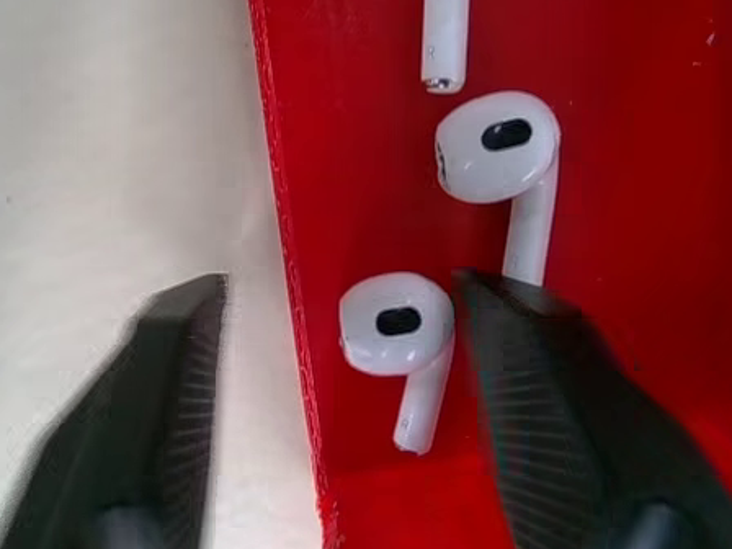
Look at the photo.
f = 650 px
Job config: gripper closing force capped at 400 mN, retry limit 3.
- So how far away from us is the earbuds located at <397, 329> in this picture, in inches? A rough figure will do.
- The distance between the lens and the earbuds located at <397, 329> is 4 in.
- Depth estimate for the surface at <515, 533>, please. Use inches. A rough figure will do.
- Measured from the camera, the surface at <515, 533> is 3 in away.
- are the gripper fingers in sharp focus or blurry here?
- They're blurry, especially toward the bottom of the frame.
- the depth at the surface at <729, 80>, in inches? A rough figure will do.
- The distance between the lens and the surface at <729, 80> is 4 in.
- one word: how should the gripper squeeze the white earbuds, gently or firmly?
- Gently
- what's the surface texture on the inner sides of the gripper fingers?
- They have a row of fine parallel ridges.
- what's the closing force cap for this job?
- The closing force is capped at 400 mN.
